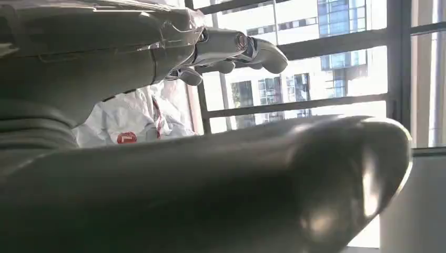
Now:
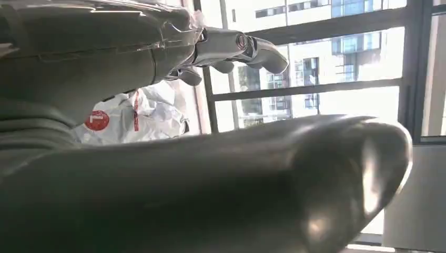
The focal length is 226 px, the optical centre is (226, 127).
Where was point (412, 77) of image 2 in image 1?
[397, 93]
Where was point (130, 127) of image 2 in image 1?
hidden
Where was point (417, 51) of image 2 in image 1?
[400, 68]
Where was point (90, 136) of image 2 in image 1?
hidden
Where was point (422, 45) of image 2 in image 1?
[403, 62]
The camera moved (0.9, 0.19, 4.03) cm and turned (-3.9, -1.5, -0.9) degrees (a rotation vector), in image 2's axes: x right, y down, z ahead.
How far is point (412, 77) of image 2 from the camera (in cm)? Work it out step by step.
In image 1: (397, 93)
Lens distortion: small
Corrected for the turn = (397, 93) rotated by (3.9, 1.5, 0.9) degrees = (409, 79)
Shift in x = 409 - 412 = -3 px, too small to triangulate
Depth by eye ≈ 206.2 cm
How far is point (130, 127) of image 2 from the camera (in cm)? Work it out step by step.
In image 1: hidden, so can't triangulate
Depth by eye ≈ 18.2 cm
